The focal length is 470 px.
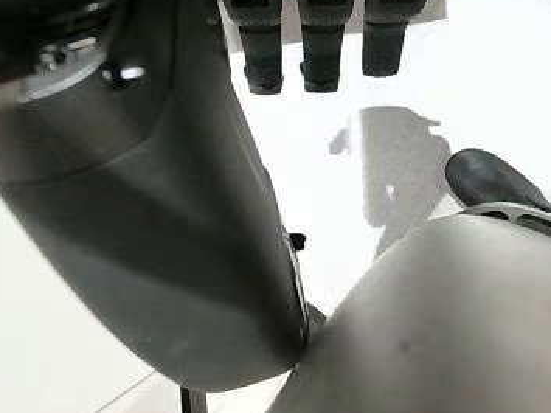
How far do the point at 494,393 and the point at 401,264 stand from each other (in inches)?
1.98

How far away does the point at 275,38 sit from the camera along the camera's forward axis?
154 mm

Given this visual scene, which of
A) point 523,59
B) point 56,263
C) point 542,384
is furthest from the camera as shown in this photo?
point 523,59

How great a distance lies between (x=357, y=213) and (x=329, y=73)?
1.597 feet

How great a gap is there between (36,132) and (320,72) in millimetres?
162

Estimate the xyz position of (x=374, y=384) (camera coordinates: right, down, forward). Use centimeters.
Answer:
(1.5, 2.6, 7.0)

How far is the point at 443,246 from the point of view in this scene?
0.09 meters

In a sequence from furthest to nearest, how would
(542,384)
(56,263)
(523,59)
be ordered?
(523,59) > (56,263) > (542,384)

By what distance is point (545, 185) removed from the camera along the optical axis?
0.60 m

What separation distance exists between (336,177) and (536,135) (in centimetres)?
26.6

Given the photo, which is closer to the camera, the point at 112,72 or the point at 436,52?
the point at 112,72

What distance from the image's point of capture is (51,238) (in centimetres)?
6.5

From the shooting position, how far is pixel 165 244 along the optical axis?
0.07 m

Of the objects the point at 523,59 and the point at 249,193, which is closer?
the point at 249,193

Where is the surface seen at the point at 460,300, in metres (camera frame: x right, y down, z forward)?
(0.026, 0.013, 0.067)

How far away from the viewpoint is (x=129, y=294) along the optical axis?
0.238 ft

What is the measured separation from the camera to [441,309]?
7.4 cm

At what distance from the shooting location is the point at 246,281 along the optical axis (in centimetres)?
7.6

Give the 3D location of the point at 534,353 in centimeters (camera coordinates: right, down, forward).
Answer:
(2.9, 1.6, 5.2)

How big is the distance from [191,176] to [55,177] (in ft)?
0.05

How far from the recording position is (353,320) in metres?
0.09

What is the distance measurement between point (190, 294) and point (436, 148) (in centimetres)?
60.9

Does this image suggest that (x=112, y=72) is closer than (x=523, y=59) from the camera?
Yes
